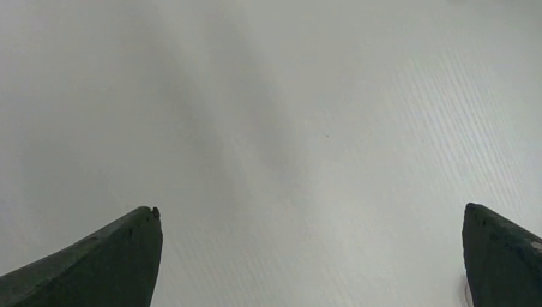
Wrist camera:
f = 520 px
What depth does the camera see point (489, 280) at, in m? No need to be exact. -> about 0.12 meters
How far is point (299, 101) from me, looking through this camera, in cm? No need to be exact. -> about 33 centimeters
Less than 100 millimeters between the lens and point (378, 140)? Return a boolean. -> false
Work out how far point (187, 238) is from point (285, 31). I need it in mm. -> about 141 millimeters
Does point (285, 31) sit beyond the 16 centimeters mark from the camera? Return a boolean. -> true
